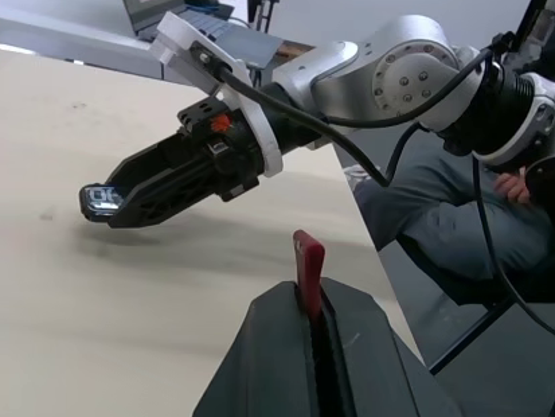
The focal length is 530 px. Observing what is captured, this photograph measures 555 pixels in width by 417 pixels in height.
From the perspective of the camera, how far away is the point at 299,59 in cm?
36.5

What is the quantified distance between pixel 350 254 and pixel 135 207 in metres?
0.17

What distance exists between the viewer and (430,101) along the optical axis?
33.8 cm

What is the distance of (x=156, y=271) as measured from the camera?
32.8cm

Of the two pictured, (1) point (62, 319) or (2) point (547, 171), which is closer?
(1) point (62, 319)

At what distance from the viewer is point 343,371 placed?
2.64 inches

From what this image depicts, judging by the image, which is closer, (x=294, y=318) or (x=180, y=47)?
(x=294, y=318)

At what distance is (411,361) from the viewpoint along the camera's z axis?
7.0 centimetres

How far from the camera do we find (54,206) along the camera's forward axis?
0.36 m

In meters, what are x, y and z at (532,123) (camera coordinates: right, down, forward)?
(0.171, -0.057, 0.362)

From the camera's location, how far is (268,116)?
13.01 inches

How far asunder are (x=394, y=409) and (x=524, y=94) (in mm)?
350

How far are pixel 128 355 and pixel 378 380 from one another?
0.736 ft

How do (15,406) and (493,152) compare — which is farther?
(493,152)

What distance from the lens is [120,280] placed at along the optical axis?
313mm

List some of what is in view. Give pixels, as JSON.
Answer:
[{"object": "seated person", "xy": [515, 187]}]

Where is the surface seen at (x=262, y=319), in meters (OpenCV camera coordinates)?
(-0.002, 0.017, 0.078)

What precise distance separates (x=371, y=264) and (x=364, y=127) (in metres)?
0.12
